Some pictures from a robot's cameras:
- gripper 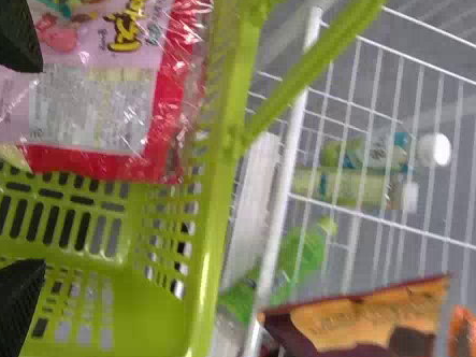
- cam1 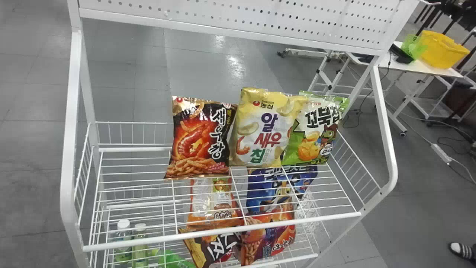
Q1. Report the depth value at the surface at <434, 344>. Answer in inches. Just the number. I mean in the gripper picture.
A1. 12.1

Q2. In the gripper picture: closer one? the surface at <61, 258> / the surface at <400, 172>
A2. surface at <61, 258>

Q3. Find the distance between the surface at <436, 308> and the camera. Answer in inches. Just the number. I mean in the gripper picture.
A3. 12.4

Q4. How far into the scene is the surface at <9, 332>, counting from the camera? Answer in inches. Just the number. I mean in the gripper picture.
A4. 5.1

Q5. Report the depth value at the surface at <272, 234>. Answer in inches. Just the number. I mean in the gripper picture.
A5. 14.1

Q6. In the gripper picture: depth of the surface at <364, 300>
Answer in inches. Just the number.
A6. 12.1

